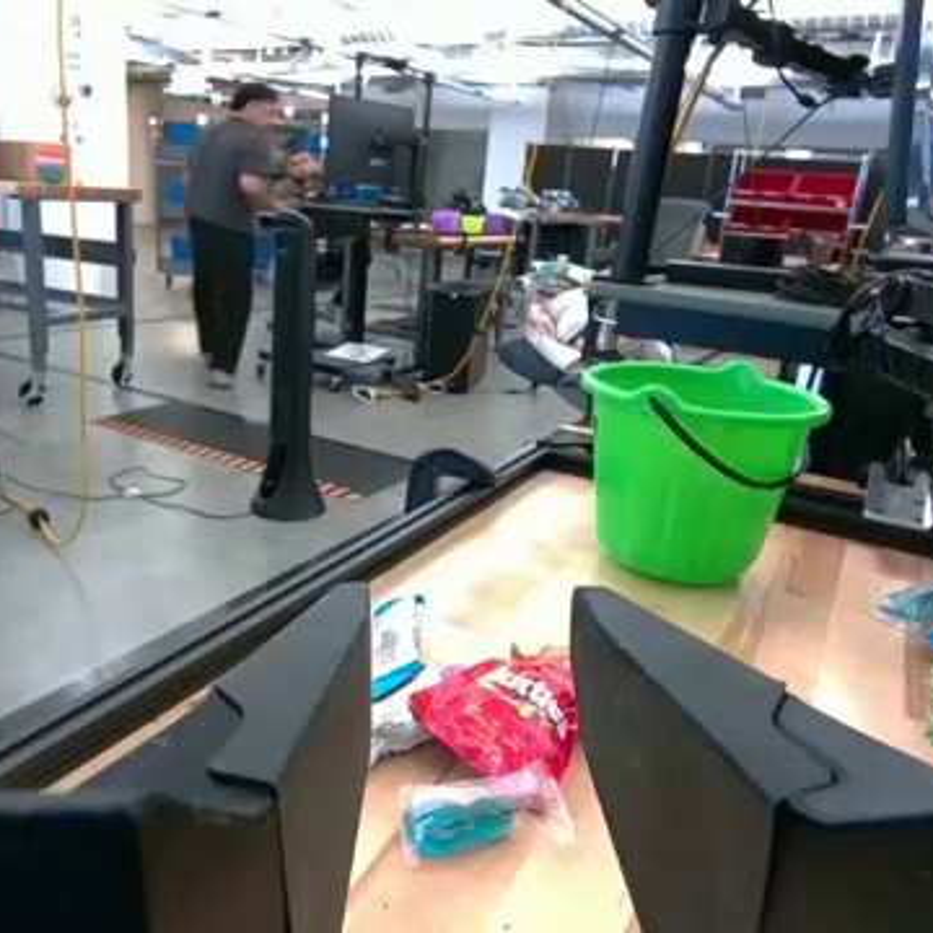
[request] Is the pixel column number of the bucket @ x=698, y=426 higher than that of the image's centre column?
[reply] Yes.
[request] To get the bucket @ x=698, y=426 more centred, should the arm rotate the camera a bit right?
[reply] Yes.
